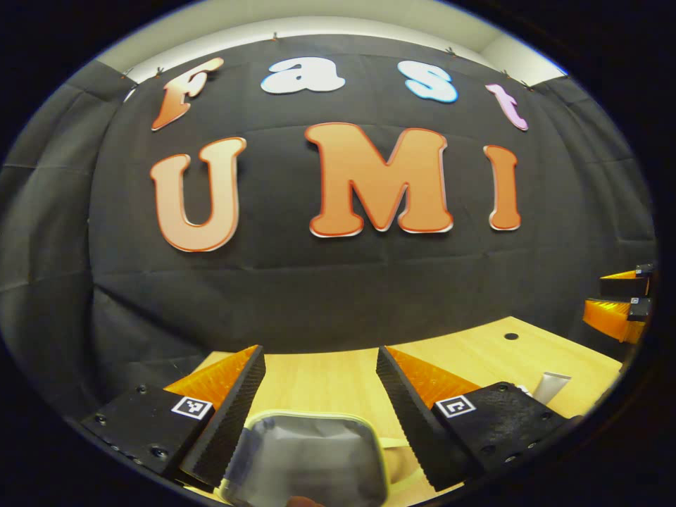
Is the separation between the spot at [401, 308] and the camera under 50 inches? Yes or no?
yes
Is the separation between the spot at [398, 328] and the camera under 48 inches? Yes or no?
yes
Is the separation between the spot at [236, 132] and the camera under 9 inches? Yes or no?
no
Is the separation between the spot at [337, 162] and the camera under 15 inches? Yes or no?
no
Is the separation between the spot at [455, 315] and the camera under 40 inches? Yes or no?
yes
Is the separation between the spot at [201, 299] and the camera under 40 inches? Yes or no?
yes
